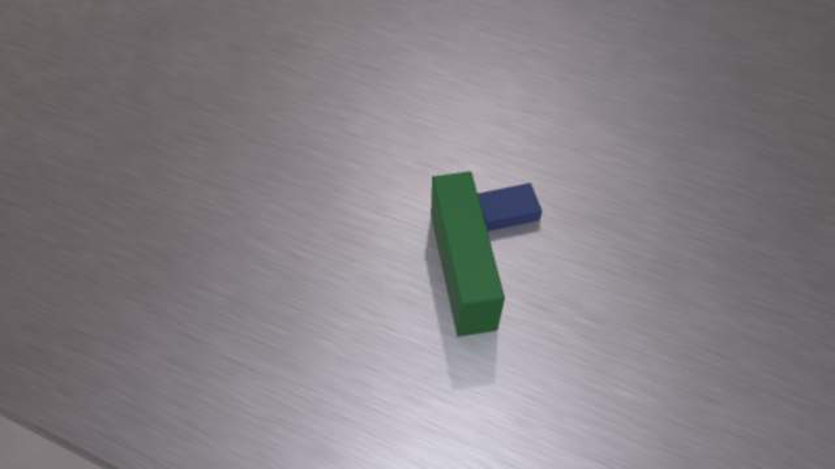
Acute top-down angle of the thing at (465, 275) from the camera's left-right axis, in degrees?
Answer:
80
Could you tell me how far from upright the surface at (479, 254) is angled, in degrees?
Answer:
90
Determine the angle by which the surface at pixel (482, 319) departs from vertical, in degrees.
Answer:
0
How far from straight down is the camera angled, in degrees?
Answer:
33
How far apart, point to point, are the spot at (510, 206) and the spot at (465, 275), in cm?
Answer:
7.7
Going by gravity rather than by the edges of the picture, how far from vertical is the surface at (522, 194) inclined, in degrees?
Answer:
90
